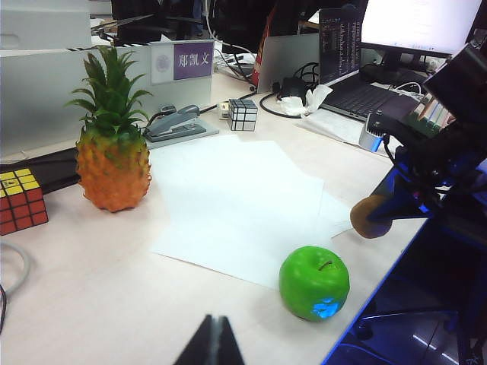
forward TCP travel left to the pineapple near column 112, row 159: 35.4 cm
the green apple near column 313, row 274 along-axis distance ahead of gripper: 21.3 cm
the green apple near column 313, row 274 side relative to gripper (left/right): right
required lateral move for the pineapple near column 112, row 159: left
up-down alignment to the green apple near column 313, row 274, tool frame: 18.5 cm down
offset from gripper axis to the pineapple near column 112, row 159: 17.8 cm left; 11.7 cm down
